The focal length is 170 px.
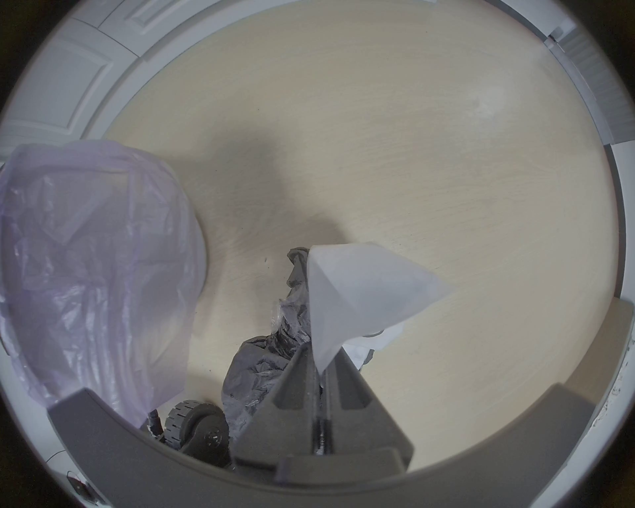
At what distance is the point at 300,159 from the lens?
19.2 cm

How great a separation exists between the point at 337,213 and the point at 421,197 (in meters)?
0.105

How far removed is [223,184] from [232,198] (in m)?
0.026

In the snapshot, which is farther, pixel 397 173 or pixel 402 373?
pixel 402 373

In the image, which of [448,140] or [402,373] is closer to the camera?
[448,140]

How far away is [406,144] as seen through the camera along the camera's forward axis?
17.5 cm

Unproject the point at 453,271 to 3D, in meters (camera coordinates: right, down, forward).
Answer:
(0.176, 0.022, 0.186)

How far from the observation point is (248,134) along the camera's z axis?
19.4 centimetres

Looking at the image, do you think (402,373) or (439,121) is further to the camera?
(402,373)

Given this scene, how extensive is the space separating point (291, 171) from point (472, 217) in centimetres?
24.1

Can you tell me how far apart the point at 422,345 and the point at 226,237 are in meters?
0.310

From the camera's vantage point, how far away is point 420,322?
0.198 m

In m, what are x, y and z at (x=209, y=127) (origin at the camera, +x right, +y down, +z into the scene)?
(-0.168, -0.195, 0.199)

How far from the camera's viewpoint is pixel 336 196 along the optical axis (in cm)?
19.2

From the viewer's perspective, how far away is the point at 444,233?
0.183 m

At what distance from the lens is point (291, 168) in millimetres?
194

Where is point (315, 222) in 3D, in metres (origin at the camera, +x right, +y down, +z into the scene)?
(-0.003, -0.037, 0.198)

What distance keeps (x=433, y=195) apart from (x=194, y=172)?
332 millimetres

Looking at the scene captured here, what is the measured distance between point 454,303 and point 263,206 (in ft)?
0.929

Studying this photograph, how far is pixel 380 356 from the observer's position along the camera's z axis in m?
0.208

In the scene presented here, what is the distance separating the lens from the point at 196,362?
0.246 metres
